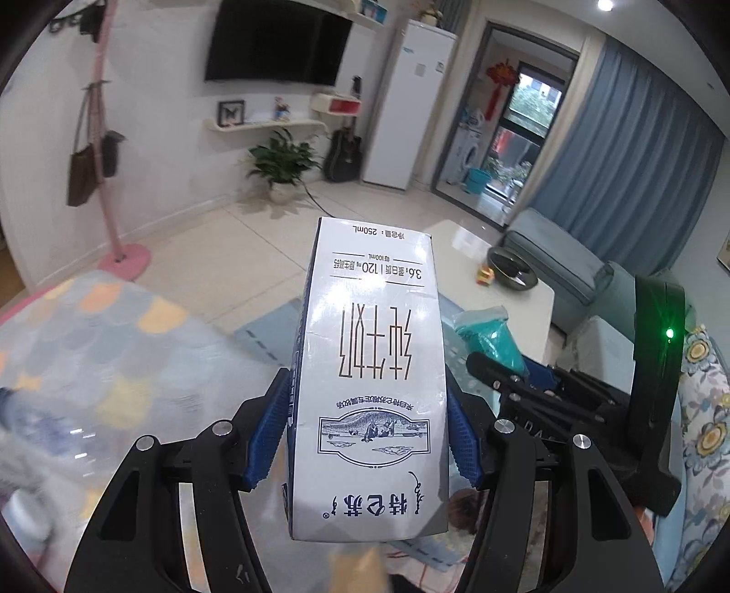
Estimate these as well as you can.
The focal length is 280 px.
1. Which is the more faraway one, point (378, 80) or point (553, 107)?
Point (553, 107).
2. Tell me the distance between the camera and point (490, 120). (in feet) Round it.
10 ft.
3. Depth estimate for point (536, 230), please. (in feet) Round it.
5 ft.
4. Depth-wise, which is further back, point (583, 193) or point (513, 471)?
Point (583, 193).
5. What's the camera's distance to point (357, 154)? (in feet) Round it.
8 ft.
6. Give me the direct distance from point (357, 154) to point (378, 80). (in feet) Round it.
3 ft.
